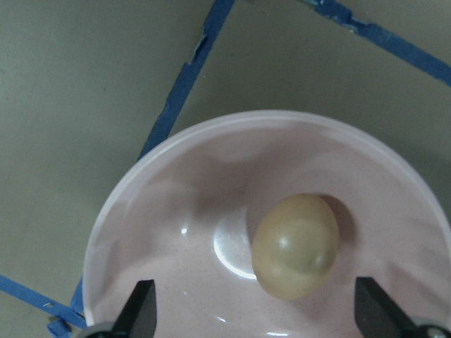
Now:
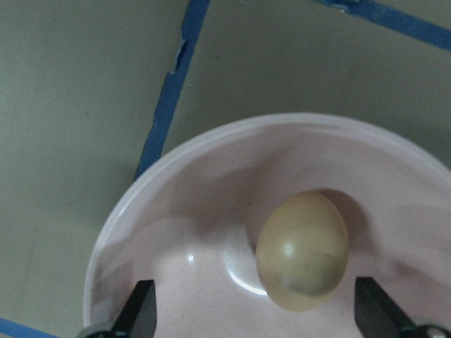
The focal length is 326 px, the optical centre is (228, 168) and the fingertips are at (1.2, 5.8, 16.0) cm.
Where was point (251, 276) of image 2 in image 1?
[236, 261]
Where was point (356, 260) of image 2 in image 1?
[342, 261]
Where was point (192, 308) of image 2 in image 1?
[176, 282]
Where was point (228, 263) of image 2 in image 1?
[216, 245]
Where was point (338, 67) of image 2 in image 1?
[341, 81]
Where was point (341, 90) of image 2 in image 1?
[341, 102]
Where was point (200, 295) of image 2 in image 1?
[186, 271]
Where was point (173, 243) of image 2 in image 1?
[170, 218]
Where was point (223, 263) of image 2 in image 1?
[212, 245]
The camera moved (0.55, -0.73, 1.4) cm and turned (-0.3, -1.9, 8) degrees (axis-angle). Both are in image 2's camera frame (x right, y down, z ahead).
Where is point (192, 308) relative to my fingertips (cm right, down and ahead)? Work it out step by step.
Match in image 1: (176, 282)
Lens distortion: small
Corrected for the turn = (176, 282) rotated by (0.3, 1.9, -8) degrees = (203, 285)
Parallax in y = 285 - 308 = -23 px
Pixels from centre = 285 - 168 = 117 px
Depth = (focal length × move down - pixels from centre × move ahead) / parallax = (326 × (-0.73) - 117 × 1.4) / (-23) = (-237.98 - 163.8) / (-23) = -401.78 / (-23) = 17.5 cm
Right of the camera = (x - centre x) × depth / focal length = (192 - 228) × 17.5 / 326 = -1.9 cm
Down from the camera = (y - centre y) × depth / focal length = (308 - 168) × 17.5 / 326 = 7.5 cm
Offset = (right, down, depth) - fingertips = (-1.9, 7.5, 17.5) - (1.2, 5.8, 16.0) = (-3.1, 1.7, 1.5) cm
If I closed now, would that point be between the fingertips? maybe
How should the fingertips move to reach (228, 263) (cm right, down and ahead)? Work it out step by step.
Match in image 1: (216, 245)
Lens distortion: small
Corrected for the turn = (216, 245) rotated by (0.3, 1.9, -8) degrees = (237, 243)
Parallax in y = 243 - 263 = -20 px
Pixels from centre = 243 - 168 = 75 px
Depth = (focal length × move down - pixels from centre × move ahead) / parallax = (326 × (-0.73) - 75 × 1.4) / (-20) = (-237.98 - 105) / (-20) = -342.98 / (-20) = 17.1 cm
Right of the camera = (x - centre x) × depth / focal length = (228 - 228) × 17.1 / 326 = 0.0 cm
Down from the camera = (y - centre y) × depth / focal length = (263 - 168) × 17.1 / 326 = 5.0 cm
Offset = (right, down, depth) - fingertips = (0.0, 5.0, 17.1) - (1.2, 5.8, 16.0) = (-1.2, -0.8, 1.1) cm
If I closed now, would that point be between the fingertips? maybe
